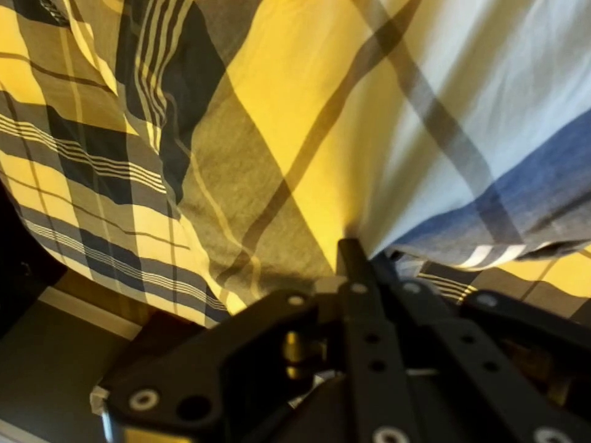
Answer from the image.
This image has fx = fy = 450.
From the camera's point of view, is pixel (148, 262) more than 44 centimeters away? yes
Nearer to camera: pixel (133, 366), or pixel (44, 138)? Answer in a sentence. Pixel (44, 138) is in front.
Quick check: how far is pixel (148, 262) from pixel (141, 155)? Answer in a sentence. I get 31 centimeters.
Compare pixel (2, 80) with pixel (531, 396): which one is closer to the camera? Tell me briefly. Pixel (531, 396).
